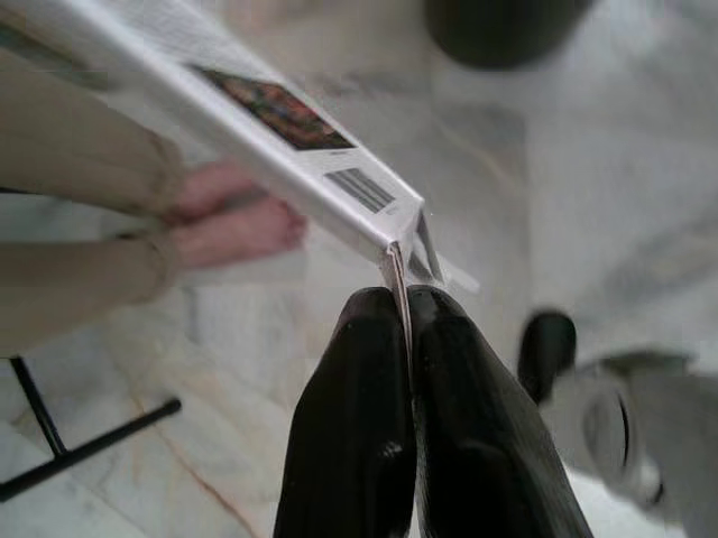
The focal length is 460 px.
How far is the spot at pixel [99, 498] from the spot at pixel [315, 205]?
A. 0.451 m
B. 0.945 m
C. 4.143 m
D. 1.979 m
B
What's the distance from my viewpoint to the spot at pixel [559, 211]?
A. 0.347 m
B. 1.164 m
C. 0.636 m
C
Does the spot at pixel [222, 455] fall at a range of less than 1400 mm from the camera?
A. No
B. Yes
B
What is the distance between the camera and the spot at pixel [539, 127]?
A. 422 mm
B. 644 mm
B
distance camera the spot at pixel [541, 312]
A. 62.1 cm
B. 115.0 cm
A
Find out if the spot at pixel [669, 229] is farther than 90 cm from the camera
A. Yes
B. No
B
